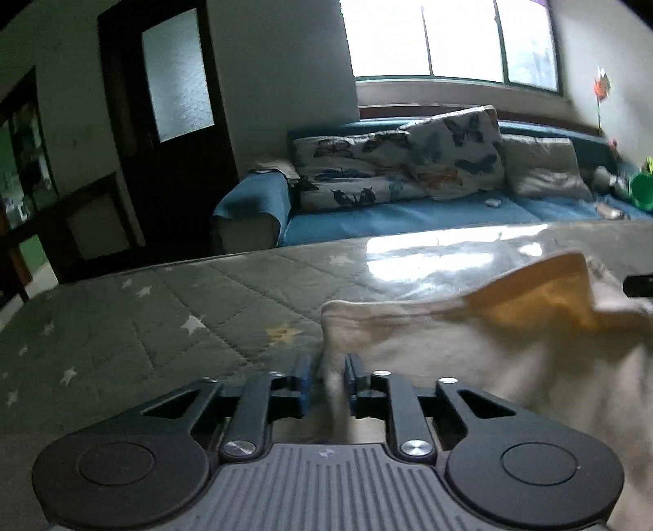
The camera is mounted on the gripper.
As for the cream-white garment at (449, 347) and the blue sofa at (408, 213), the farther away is the blue sofa.
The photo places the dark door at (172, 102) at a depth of 177.2 cm.
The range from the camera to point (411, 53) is 182.2 cm.
